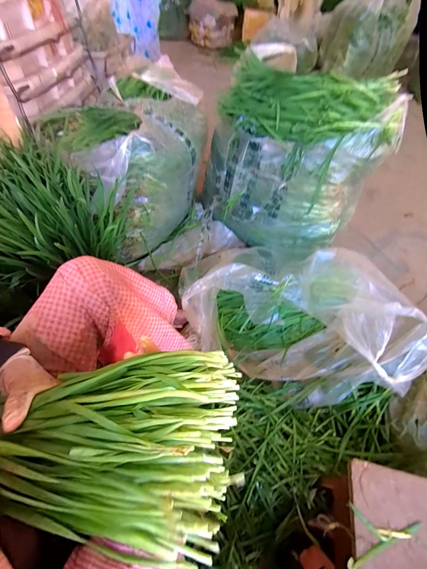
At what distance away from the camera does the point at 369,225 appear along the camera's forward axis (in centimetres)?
110.7

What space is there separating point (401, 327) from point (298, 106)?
617mm

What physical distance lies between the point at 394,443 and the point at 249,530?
35.6cm

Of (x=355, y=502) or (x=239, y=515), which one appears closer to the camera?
(x=355, y=502)

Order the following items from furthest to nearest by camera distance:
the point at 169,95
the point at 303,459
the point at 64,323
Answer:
the point at 169,95 > the point at 303,459 > the point at 64,323

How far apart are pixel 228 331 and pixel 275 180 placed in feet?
1.532

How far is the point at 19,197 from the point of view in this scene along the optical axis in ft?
1.803

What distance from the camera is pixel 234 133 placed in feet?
2.322

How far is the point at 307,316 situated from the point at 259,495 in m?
0.444

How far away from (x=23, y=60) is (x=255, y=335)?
2.985ft

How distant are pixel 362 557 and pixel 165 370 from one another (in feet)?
1.298

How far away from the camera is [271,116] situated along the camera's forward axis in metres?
0.687

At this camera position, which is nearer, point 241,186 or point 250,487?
point 250,487

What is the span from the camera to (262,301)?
758 millimetres

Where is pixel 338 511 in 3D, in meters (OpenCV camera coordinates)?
(0.240, 0.434, 0.495)

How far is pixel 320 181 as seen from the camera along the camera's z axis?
0.713 m

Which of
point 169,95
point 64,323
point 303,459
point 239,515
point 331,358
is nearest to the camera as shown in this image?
point 64,323

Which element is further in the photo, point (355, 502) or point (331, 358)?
point (331, 358)

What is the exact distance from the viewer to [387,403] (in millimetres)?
602

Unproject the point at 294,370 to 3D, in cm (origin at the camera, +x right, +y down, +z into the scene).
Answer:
(20.6, 21.9, 65.6)

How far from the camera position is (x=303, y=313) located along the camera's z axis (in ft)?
2.442

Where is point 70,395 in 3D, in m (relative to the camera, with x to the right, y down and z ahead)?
(-0.150, 0.116, 0.271)

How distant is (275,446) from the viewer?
59.2cm
